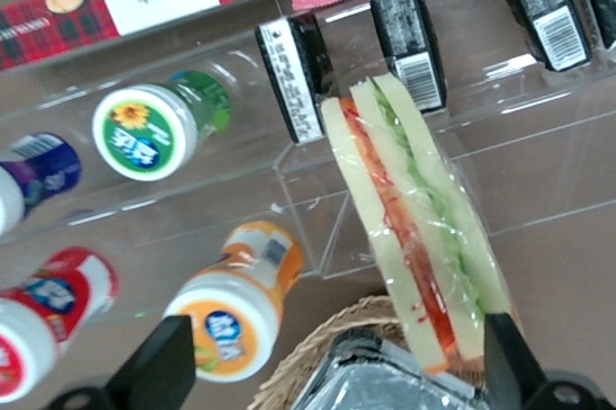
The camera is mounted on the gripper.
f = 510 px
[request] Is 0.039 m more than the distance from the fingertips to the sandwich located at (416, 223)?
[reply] No.
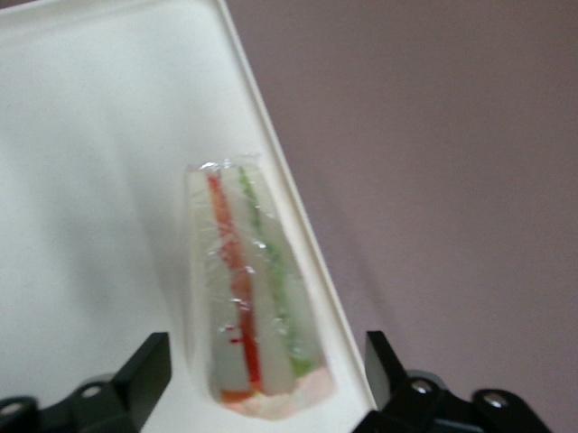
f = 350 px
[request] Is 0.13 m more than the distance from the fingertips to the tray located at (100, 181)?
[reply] No.
